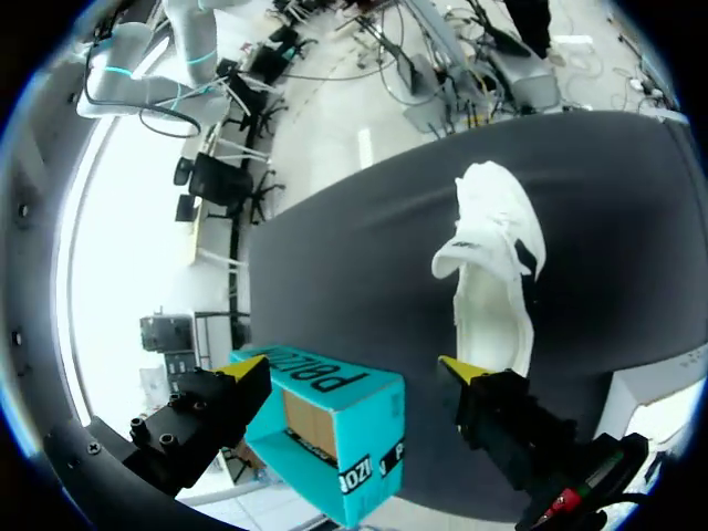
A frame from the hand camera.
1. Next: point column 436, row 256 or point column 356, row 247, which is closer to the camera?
Point column 436, row 256
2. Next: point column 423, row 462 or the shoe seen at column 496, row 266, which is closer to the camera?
The shoe seen at column 496, row 266
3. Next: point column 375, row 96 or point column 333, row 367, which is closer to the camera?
Point column 333, row 367
